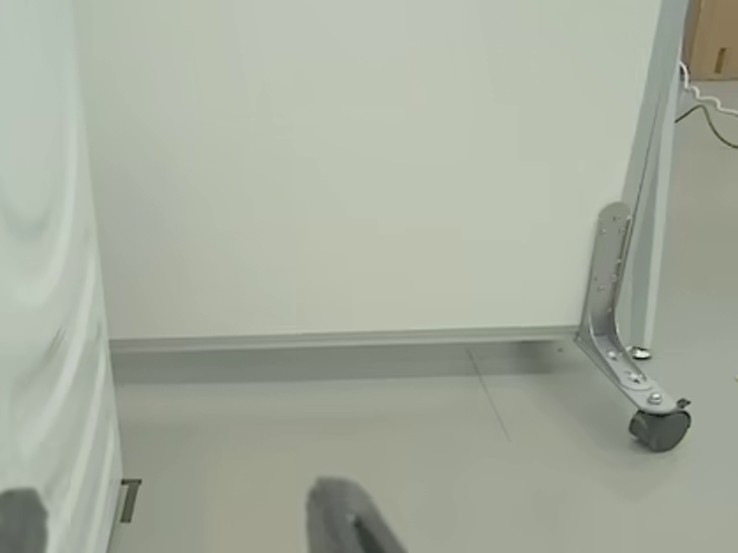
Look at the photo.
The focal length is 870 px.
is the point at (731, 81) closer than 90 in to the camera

No.

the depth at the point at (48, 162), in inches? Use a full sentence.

The point at (48, 162) is at a depth of 24.3 in.

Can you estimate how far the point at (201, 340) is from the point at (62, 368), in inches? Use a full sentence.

As the crow flies, the point at (62, 368) to the point at (201, 340) is 18.9 in.

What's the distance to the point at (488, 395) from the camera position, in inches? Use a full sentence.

From where the picture was taken, the point at (488, 395) is about 45.9 in away.

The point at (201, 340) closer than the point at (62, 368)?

No.

